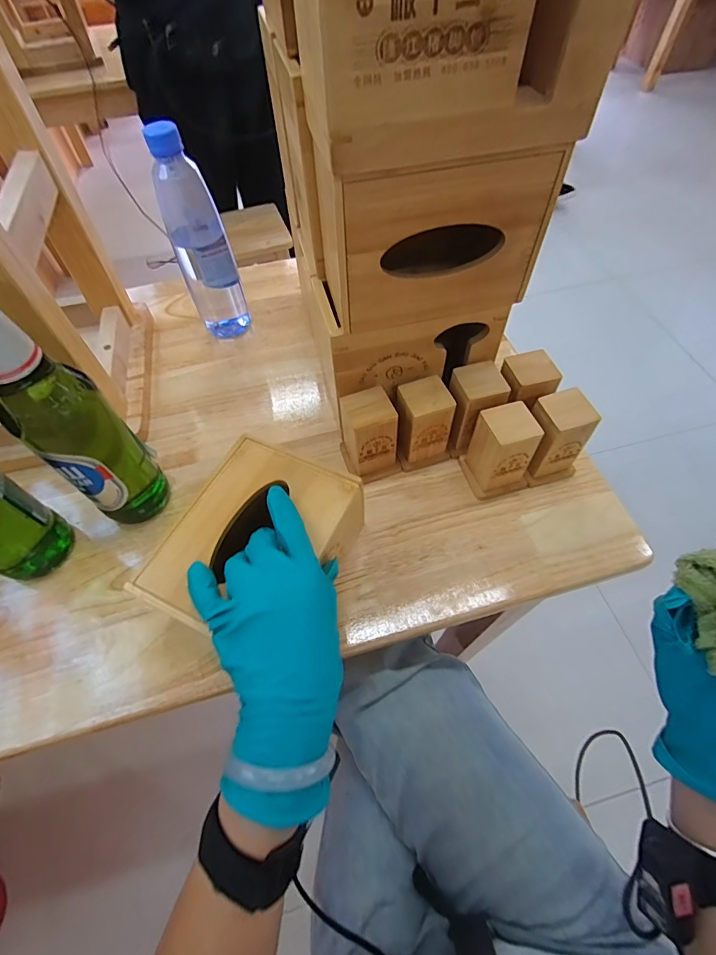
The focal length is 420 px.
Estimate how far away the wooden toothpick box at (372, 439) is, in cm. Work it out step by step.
Opposite edges: (363, 390), (373, 479)
Real span ≈ 9.0 cm
Span in the image = √((373 - 363)² + (479 - 390)²) = 90 px
Depth = focal length × real span / span in the image = 420 × 9.0 / 90 = 42.0 cm
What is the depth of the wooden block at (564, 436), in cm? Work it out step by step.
Opposite edges: (565, 389), (565, 475)
Real span ≈ 8.5 cm
Span in the image = 475 - 389 = 86 px
Depth = focal length × real span / span in the image = 420 × 8.5 / 86 = 41.5 cm
